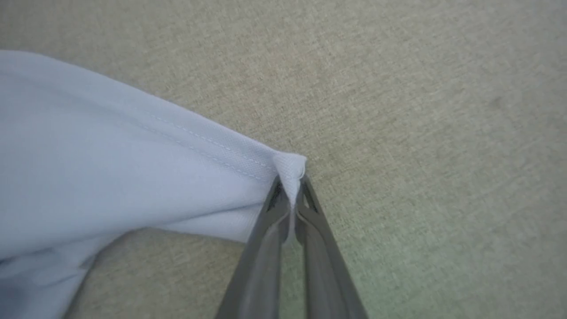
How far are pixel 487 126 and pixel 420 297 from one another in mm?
88

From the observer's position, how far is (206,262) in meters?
0.101

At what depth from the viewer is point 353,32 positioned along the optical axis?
116 mm

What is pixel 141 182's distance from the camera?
0.102m

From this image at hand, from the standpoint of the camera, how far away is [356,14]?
0.117 meters

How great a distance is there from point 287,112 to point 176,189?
0.065 m

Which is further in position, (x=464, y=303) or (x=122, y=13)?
(x=122, y=13)

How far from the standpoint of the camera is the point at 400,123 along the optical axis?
107mm

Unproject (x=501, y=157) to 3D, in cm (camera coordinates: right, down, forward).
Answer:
(10.4, 0.0, 10.1)

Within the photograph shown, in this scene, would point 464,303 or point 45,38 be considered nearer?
point 464,303

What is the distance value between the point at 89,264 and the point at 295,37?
0.156 meters

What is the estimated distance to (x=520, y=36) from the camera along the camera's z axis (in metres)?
0.109

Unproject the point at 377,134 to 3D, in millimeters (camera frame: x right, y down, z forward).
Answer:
(46, -12, 107)

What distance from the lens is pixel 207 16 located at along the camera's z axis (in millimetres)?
120

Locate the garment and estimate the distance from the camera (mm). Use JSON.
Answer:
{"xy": [111, 177], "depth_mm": 102}

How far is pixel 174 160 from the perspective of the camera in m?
0.105

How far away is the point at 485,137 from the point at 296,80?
0.317ft

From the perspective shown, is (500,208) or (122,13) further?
(122,13)
